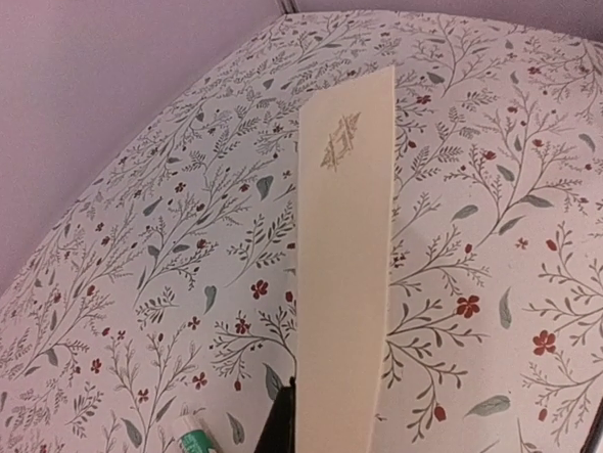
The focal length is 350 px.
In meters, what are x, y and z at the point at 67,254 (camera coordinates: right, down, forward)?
(-0.341, 0.041, 0.431)

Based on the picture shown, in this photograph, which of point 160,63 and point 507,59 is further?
point 160,63

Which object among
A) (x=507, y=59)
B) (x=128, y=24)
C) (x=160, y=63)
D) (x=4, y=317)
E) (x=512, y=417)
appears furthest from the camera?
(x=160, y=63)

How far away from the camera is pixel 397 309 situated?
0.243m

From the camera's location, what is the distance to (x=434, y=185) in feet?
0.970

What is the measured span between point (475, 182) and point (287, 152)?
0.205 meters

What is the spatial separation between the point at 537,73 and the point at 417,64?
161 millimetres

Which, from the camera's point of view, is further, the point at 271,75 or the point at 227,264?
the point at 271,75

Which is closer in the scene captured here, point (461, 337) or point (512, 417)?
point (512, 417)

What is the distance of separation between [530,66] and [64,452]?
696mm

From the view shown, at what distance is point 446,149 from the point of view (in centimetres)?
31.5

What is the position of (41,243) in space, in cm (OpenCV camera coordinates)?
(-44.6, 3.1, 48.4)

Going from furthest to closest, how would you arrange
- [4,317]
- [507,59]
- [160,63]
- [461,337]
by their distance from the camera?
[160,63] > [4,317] > [507,59] > [461,337]

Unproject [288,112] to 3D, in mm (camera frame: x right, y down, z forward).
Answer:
(-16, -147, 437)

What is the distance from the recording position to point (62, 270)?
41.5 centimetres

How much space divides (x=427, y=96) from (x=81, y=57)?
542 mm

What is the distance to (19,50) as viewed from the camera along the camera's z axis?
14.71 inches

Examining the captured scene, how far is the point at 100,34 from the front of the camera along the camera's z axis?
46.8cm

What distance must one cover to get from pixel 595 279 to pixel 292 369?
0.787 ft

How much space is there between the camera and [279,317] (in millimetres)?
272

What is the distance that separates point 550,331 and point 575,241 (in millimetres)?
80

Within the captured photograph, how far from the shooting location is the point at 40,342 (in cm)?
34.7

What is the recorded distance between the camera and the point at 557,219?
9.21 inches
